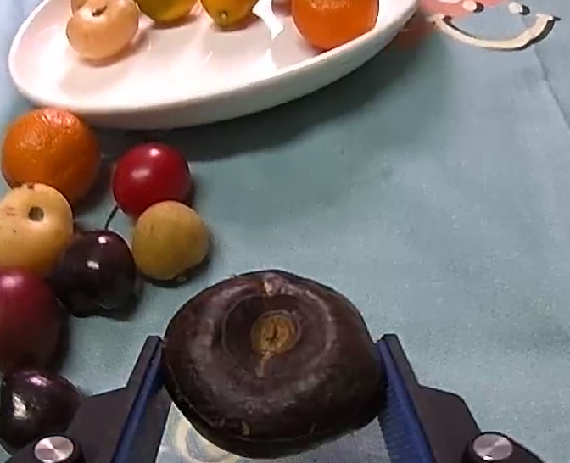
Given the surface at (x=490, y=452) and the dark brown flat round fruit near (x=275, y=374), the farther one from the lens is the dark brown flat round fruit near (x=275, y=374).
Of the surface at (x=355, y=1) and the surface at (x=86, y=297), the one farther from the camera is the surface at (x=355, y=1).
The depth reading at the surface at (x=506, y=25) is 10.5 in.
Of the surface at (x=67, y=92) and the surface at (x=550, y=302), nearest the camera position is the surface at (x=550, y=302).
